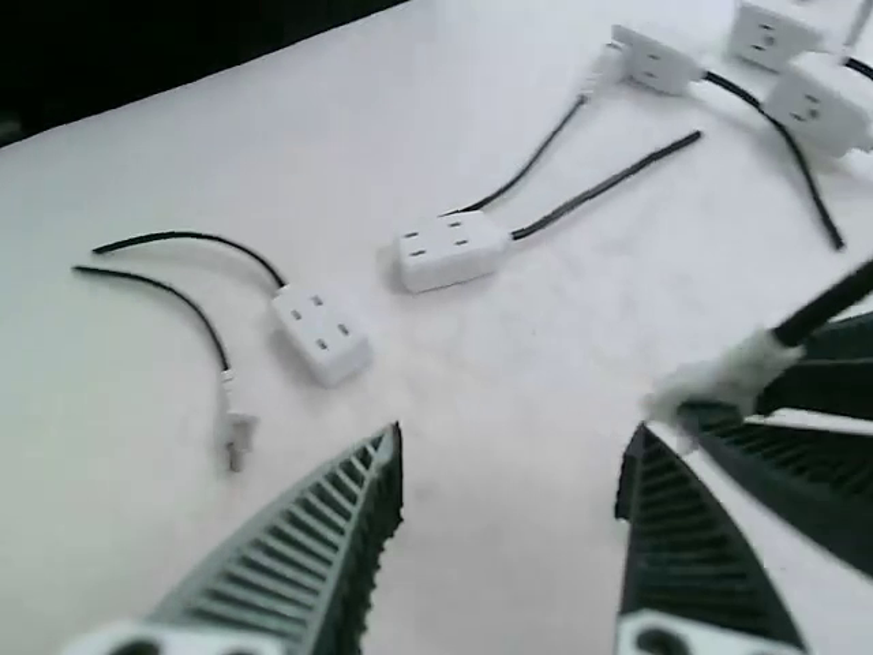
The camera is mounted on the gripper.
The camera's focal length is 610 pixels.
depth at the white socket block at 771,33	35 cm
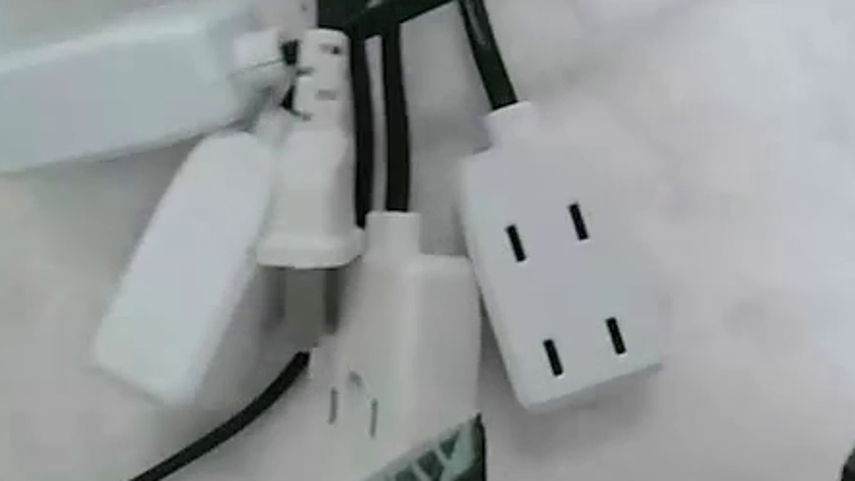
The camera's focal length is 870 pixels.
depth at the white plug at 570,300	17 cm
